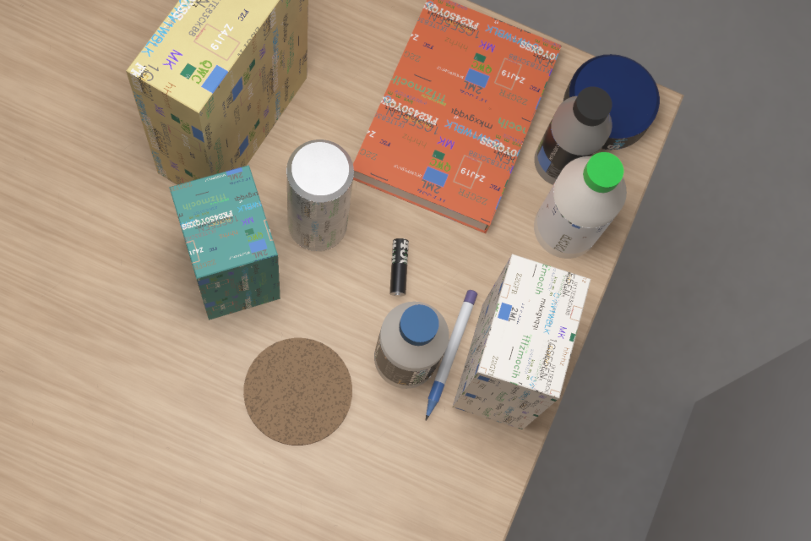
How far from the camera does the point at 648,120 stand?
1.051 m

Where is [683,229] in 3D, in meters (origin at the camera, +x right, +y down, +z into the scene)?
(0.497, -0.073, 2.050)

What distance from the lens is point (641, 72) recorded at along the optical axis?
1.065 m

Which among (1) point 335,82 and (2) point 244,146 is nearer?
(2) point 244,146

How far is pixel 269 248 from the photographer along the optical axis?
0.886 m

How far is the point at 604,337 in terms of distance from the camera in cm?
197.8

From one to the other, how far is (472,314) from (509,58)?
0.245 m

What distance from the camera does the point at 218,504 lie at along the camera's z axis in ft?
3.119

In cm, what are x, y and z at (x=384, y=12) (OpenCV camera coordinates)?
(-2.0, -24.7, 109.8)

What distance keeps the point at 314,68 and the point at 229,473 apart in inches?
15.01

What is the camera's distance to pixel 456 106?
1.050 m

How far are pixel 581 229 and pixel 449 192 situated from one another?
0.129 meters

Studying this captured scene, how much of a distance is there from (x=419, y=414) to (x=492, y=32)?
1.196ft

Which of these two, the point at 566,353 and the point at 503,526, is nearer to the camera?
the point at 566,353

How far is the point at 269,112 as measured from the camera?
1.012m

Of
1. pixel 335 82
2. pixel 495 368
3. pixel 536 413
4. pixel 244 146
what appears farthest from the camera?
pixel 335 82

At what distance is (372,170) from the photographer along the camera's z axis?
1.025 meters
